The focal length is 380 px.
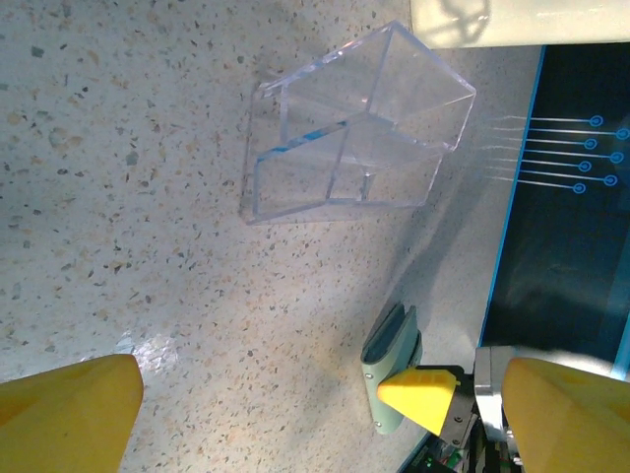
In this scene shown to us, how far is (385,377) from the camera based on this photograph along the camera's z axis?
0.317 meters

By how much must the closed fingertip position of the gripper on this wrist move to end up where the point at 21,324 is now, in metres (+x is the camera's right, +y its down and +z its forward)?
(-0.092, -0.007, 0.024)

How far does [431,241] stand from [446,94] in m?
0.209

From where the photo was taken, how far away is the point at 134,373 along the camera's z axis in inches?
3.63

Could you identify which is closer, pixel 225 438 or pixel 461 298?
pixel 225 438

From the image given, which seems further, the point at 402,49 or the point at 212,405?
the point at 212,405

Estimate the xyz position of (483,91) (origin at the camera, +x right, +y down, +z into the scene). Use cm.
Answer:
(18.5, -15.8, 41.6)

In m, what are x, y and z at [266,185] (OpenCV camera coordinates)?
(-0.023, -0.024, 0.184)

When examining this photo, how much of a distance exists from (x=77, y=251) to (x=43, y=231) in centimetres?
1.2

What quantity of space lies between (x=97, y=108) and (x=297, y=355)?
0.576 ft

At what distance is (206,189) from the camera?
16.0 cm

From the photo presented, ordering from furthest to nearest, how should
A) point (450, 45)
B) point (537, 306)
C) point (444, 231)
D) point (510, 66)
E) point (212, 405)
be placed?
point (537, 306) → point (510, 66) → point (444, 231) → point (450, 45) → point (212, 405)

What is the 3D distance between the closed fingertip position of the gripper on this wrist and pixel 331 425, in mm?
235

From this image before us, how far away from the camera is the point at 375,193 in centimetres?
27.4

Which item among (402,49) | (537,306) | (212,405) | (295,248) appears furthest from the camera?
(537,306)

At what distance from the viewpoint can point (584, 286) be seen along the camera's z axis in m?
0.651

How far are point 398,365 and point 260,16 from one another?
0.279m

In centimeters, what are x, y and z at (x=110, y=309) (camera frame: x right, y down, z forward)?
(-7.4, 2.7, 13.9)

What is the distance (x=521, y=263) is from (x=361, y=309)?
53.3 centimetres

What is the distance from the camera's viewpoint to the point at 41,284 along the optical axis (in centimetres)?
11.9

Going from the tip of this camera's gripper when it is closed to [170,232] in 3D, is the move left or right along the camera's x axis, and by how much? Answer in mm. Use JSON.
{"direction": "left", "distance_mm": 58}

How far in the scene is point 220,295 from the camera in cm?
17.9

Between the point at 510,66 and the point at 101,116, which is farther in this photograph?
the point at 510,66

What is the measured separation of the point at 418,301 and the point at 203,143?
0.996ft

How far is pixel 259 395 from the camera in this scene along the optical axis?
0.218 meters

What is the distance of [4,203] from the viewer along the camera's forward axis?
0.107 m

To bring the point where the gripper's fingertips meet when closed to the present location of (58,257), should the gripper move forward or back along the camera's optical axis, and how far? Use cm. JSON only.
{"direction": "forward", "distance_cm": 2.8}
